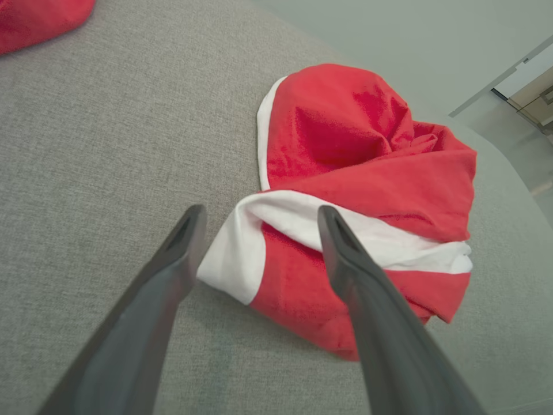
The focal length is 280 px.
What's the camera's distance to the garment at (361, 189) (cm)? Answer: approx. 16 centimeters
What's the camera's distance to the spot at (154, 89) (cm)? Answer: approx. 18 centimeters
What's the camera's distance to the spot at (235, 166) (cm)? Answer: approx. 19 centimeters
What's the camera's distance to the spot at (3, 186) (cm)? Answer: approx. 12 centimeters
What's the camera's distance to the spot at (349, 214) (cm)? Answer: approx. 16 centimeters
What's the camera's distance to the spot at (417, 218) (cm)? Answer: approx. 17 centimeters
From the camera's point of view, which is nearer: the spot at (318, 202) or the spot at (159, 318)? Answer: the spot at (159, 318)
